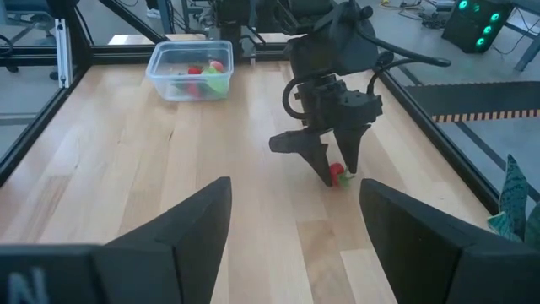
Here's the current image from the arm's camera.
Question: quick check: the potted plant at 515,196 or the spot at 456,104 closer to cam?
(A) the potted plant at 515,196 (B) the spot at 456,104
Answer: A

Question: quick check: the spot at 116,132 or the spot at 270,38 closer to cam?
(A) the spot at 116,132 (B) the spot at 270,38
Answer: A

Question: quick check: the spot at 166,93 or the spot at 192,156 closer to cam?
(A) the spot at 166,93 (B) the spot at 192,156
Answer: B

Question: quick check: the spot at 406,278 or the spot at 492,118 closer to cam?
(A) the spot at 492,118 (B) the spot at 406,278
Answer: B

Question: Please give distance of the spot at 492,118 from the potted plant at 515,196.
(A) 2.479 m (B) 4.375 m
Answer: A

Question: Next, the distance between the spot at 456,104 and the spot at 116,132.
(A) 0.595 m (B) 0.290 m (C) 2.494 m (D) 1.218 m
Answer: C

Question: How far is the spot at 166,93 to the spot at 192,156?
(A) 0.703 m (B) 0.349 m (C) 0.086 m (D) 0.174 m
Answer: D

